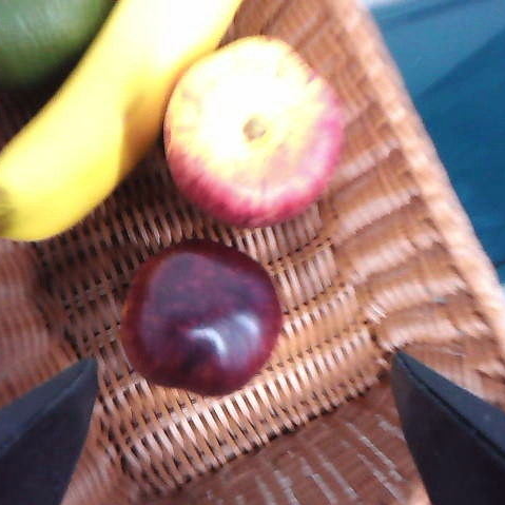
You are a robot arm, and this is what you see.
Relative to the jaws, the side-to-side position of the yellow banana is 0.06 meters to the left.
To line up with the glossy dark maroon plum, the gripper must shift left.
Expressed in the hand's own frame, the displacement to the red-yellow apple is 0.00 meters to the right, 0.05 meters up and 0.07 meters forward.
